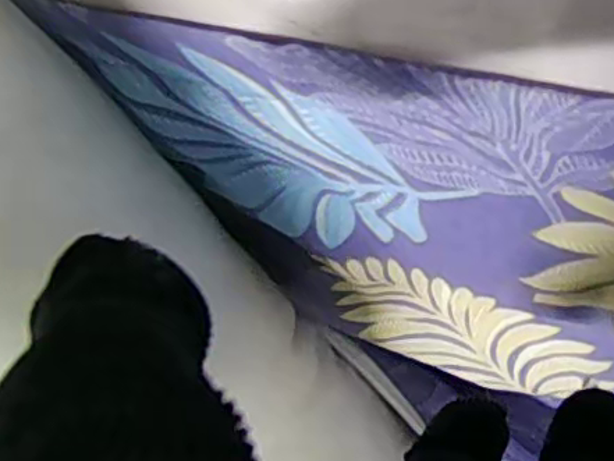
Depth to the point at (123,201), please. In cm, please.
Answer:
15.8
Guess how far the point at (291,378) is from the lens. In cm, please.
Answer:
19.0
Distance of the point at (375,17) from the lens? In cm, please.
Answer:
11.7
